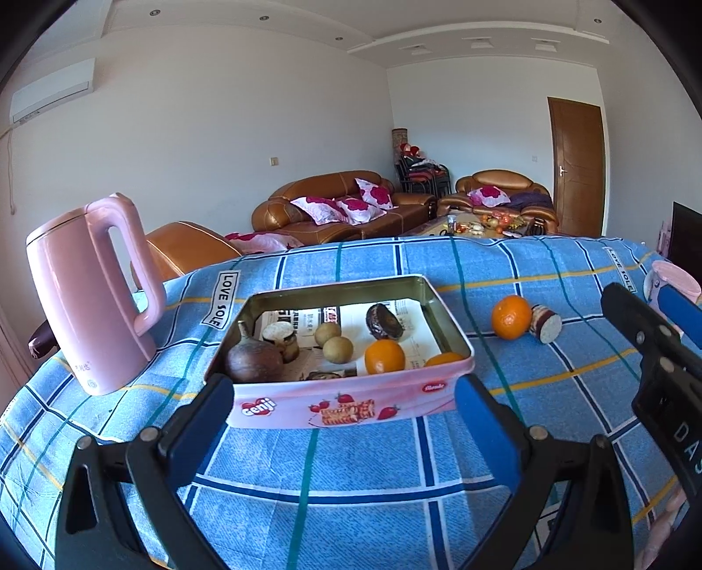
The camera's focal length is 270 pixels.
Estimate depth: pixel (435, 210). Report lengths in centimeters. Around 322.1 cm.
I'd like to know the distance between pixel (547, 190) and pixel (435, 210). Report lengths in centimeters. It comes to 187.0 cm.
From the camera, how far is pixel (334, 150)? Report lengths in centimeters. That's 296.6 cm.
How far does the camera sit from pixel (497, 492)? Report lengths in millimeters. 111 mm, roughly.
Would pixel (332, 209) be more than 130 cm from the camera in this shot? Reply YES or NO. YES
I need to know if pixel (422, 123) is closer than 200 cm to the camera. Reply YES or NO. NO
